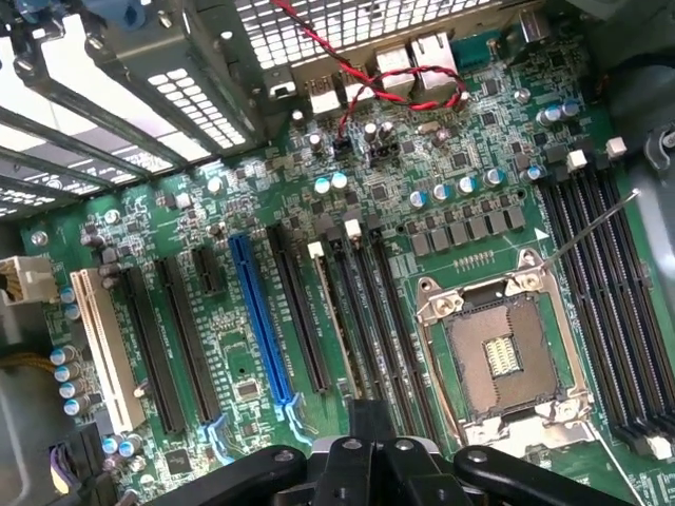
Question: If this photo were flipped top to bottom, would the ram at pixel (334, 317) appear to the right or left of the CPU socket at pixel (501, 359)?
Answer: Left

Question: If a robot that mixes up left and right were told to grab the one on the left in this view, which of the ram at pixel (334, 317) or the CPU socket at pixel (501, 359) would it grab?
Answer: The CPU socket

